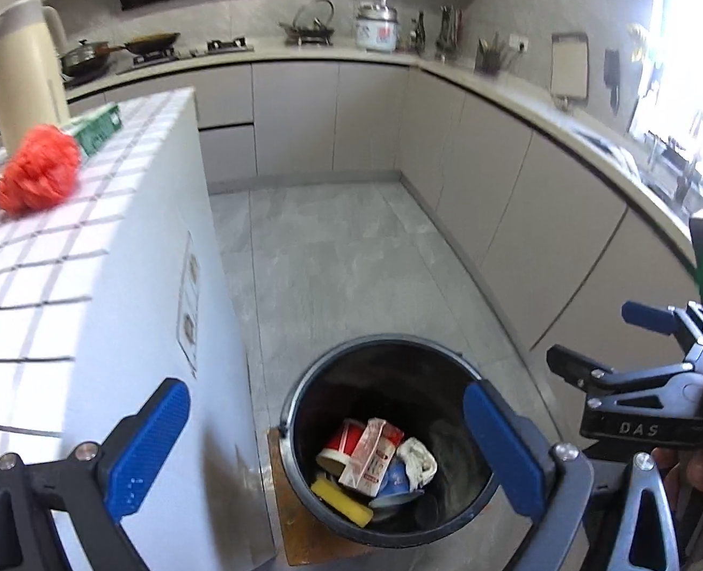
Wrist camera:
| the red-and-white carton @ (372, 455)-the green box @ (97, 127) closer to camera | green box |
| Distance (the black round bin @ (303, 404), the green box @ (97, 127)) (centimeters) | 39.7 |
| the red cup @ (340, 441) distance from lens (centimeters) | 44.2 |
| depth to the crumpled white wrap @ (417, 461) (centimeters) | 41.6 |
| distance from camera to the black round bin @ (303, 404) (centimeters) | 33.5 |
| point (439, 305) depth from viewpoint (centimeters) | 132.1 |
